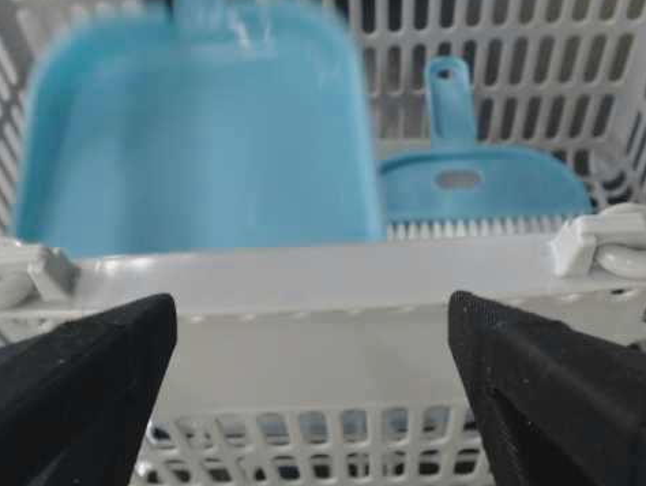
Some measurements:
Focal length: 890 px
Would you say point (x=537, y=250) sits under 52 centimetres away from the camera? Yep.
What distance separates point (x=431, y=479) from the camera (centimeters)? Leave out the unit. 37.7
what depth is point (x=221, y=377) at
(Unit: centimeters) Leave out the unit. 29.2
